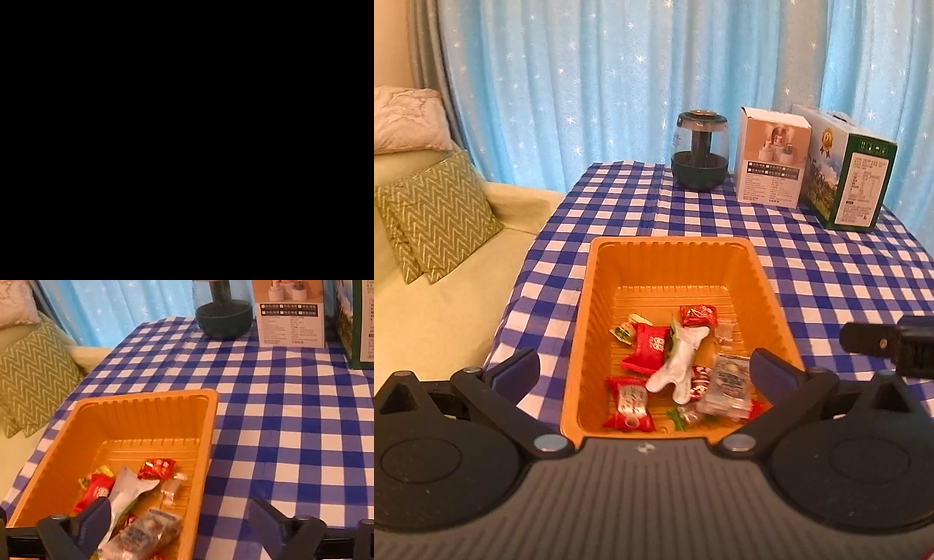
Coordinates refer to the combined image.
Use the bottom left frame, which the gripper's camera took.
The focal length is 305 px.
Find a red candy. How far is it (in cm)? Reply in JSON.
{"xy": [156, 468], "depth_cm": 37.7}
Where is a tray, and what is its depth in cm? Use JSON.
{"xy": [148, 396], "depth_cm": 41.8}
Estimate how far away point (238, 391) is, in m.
0.48
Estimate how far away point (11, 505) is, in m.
0.40
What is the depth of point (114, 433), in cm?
45.5
